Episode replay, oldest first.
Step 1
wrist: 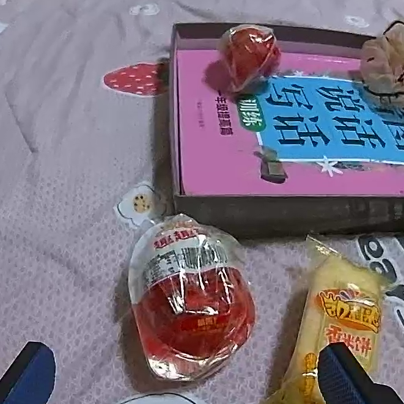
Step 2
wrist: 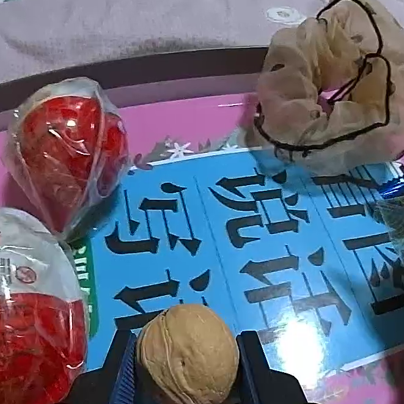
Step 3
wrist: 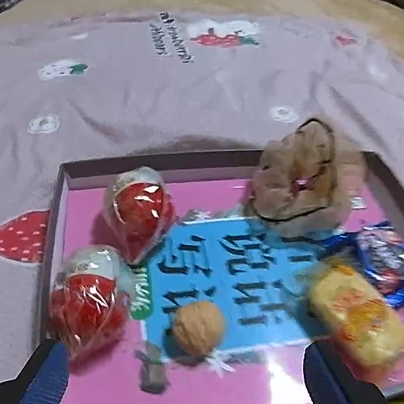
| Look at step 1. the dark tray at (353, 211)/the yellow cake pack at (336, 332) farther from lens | dark tray |
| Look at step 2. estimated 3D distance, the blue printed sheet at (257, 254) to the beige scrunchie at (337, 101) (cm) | 9 |
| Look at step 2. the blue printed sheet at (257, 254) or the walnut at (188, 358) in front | walnut |
